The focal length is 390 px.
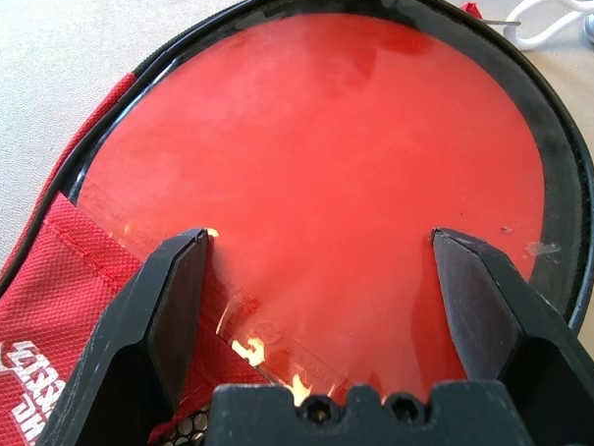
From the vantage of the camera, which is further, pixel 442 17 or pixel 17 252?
pixel 442 17

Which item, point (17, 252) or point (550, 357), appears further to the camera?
point (17, 252)

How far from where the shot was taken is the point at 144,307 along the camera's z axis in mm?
79

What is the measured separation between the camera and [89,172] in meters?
0.132

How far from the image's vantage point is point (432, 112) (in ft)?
0.482

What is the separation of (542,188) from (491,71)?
0.180 feet

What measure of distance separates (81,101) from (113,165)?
0.145 feet

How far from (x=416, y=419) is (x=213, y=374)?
0.065 meters

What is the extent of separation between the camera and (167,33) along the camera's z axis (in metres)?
0.170

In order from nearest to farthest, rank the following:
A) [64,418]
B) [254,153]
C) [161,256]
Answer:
[64,418]
[161,256]
[254,153]

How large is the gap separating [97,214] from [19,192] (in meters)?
0.039

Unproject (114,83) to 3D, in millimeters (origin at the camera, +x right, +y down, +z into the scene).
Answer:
(-77, -59, 159)

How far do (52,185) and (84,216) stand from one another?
0.017m

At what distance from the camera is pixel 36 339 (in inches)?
4.19

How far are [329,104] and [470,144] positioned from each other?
0.177 ft

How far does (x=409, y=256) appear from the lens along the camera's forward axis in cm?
12.5

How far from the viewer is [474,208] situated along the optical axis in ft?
0.431

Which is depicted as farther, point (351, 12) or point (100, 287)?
point (351, 12)

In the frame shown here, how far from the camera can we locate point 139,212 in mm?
127

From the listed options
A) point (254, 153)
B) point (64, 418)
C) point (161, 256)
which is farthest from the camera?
point (254, 153)

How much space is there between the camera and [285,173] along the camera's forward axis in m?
0.134

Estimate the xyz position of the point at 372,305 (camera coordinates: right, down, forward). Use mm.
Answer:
(23, 25, 119)

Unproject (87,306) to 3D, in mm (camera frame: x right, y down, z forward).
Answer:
(-60, 24, 109)
